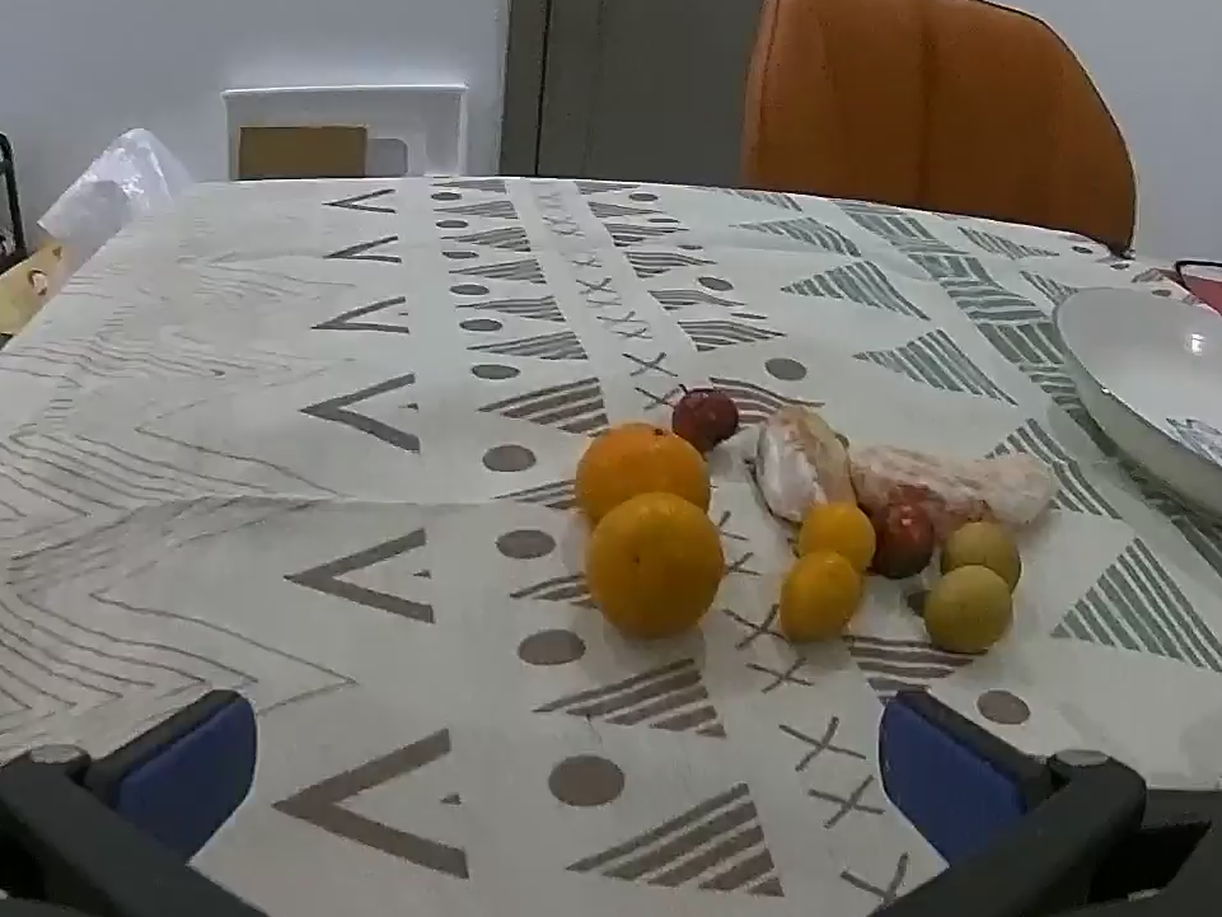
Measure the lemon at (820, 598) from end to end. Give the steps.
Physical span: about 2.6 cm
Edges: (820, 551), (820, 639)
Span in the image = 639 - 551 = 88 px
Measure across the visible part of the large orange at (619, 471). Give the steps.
Physical span: about 4.1 cm
Edges: (574, 476), (705, 462)
Span in the image = sqrt((705 - 574)^2 + (476 - 462)^2) = 132 px
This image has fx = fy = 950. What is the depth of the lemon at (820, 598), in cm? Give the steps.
Depth = focal length * physical span / span in the image = 950 * 2.6 / 88 = 28.1 cm
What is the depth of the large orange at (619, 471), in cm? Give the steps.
Depth = focal length * physical span / span in the image = 950 * 4.1 / 132 = 29.5 cm
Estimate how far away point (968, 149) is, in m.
0.892
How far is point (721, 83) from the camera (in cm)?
172.9
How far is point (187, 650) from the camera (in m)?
0.245
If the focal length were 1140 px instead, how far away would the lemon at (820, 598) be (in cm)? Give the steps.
Depth = focal length * physical span / span in the image = 1140 * 2.6 / 88 = 33.7 cm
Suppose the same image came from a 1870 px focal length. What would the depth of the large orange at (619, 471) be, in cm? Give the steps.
Depth = focal length * physical span / span in the image = 1870 * 4.1 / 132 = 58.1 cm
